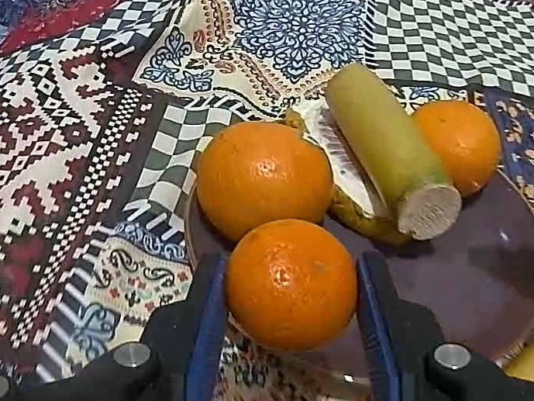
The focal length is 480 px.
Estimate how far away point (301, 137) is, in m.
0.225
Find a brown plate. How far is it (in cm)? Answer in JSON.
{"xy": [485, 276], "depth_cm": 22.9}
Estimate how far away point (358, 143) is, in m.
0.251
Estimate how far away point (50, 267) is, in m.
0.193
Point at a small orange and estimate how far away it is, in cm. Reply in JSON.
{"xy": [291, 283], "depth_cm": 10.3}
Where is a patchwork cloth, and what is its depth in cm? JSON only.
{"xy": [12, 231], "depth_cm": 19.8}
